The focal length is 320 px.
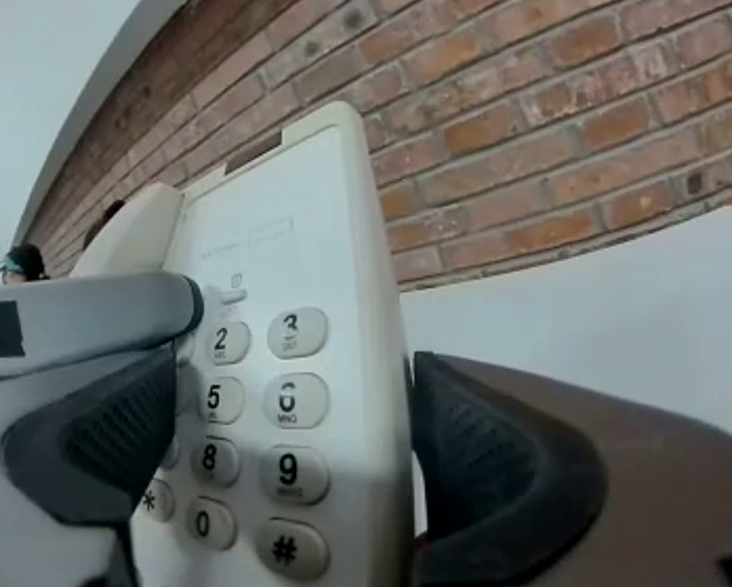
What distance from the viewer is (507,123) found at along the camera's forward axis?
0.411 m

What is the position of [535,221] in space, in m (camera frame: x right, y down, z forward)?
(0.263, -0.096, 0.476)

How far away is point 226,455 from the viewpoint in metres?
0.087

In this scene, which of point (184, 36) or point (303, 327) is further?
point (184, 36)

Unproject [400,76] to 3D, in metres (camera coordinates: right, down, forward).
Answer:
(0.068, -0.318, 0.413)

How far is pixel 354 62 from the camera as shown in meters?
0.416

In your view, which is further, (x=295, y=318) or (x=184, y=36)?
(x=184, y=36)

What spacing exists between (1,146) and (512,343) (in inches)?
81.53

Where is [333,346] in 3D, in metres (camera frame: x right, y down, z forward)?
(-0.008, 0.014, 0.086)

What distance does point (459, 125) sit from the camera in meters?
0.432

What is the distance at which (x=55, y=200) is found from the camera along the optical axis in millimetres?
1023

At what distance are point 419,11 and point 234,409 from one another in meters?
0.521

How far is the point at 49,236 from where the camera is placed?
1.245 meters

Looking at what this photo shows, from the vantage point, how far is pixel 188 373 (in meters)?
0.098

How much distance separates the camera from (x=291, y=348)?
0.293 feet

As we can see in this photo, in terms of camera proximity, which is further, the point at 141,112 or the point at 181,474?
the point at 141,112

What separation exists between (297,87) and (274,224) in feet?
1.633

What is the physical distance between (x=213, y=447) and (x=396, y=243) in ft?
1.657

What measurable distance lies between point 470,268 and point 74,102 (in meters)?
0.974

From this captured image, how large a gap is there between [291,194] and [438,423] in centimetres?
8.0

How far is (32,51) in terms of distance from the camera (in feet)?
1.382
